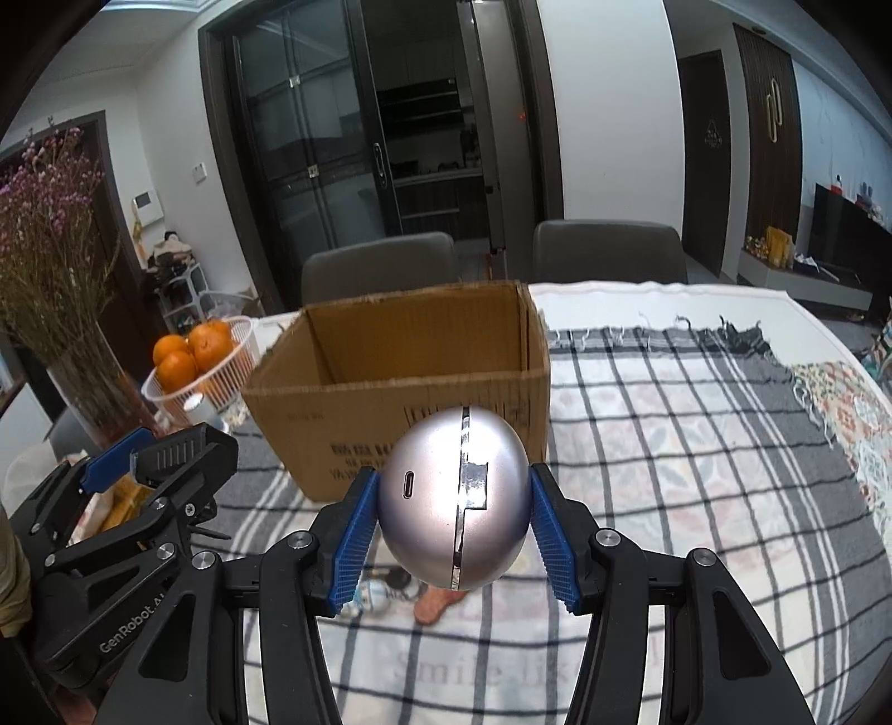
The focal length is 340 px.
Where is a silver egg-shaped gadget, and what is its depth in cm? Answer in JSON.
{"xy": [453, 489], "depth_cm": 9.4}
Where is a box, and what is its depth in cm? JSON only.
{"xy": [354, 371], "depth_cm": 38.4}
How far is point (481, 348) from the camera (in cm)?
35.4
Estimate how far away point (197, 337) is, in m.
0.452
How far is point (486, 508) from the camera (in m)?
0.092
